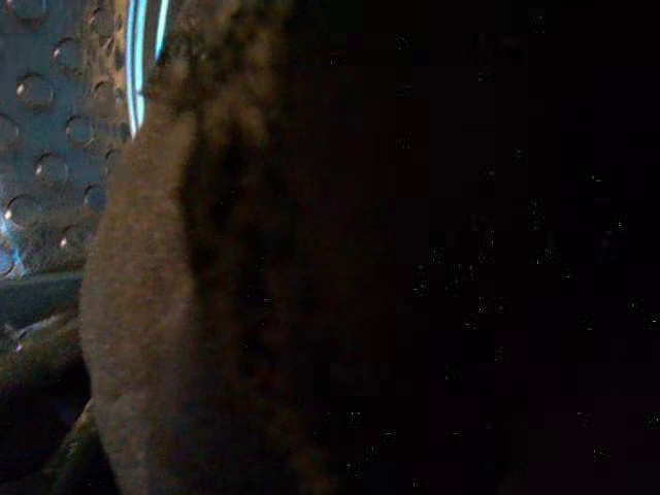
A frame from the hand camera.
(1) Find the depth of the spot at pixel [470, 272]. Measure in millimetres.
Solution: 65mm
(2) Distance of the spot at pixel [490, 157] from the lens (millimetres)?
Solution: 64mm
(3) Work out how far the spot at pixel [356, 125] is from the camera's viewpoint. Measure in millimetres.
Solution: 58mm
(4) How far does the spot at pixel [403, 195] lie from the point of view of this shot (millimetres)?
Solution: 61mm
